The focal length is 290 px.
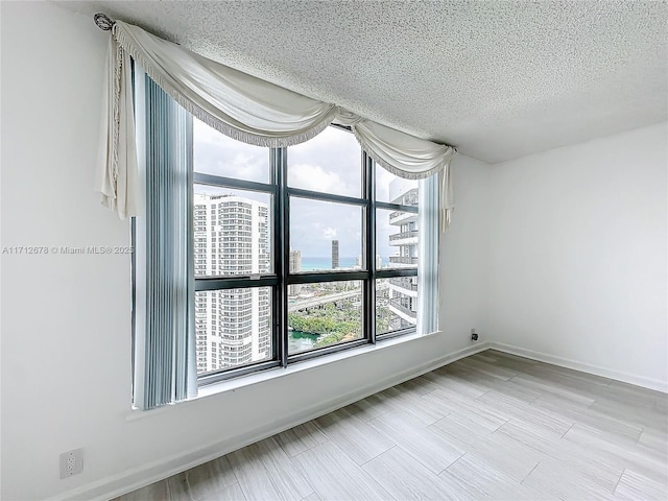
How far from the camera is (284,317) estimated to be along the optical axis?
2.30 meters

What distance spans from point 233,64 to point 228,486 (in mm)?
2523

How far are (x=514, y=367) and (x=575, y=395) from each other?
66 cm

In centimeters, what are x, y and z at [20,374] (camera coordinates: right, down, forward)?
(-144, 57, 134)

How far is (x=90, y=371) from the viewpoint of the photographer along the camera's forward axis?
1.50m

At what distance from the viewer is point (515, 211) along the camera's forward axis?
3.81 metres

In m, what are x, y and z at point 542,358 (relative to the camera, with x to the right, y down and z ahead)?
(2.53, 1.31, 3.55)

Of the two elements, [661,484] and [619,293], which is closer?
[661,484]

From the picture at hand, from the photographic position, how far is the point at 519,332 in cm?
377

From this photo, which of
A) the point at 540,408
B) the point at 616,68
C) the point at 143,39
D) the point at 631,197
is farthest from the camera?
the point at 631,197

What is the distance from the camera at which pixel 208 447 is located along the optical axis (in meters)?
1.83

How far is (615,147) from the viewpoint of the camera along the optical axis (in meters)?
3.03

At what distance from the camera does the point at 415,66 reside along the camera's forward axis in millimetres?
1887

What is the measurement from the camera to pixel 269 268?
90.5 inches

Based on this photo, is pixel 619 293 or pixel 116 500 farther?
pixel 619 293

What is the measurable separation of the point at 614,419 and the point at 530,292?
5.27 feet

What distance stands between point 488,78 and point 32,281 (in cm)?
289

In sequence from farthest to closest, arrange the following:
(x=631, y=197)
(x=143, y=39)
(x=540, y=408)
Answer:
1. (x=631, y=197)
2. (x=540, y=408)
3. (x=143, y=39)

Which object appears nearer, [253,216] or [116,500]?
[116,500]

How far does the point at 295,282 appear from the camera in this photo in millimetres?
2395

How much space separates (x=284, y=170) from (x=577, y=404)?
3181 millimetres

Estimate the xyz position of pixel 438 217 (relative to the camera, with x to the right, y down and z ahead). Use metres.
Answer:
(1.17, -0.37, 3.25)

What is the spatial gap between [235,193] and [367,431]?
1990 mm
